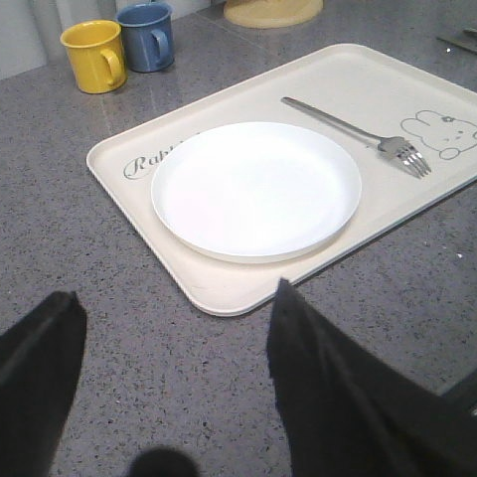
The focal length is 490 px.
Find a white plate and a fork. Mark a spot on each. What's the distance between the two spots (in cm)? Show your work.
White plate: at (249, 193), depth ≈ 44.4 cm
Fork: at (396, 146), depth ≈ 45.9 cm
Offset in the image plane ≈ 14.5 cm
Depth offset = 45.9 − 44.4 = 1.5 cm
Distance = √(offset in the image plane² + depth offset²) = √(14.5² + 1.5²) = 14.6 cm
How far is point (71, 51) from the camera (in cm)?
59.5
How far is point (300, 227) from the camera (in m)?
0.406
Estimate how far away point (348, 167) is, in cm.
43.7
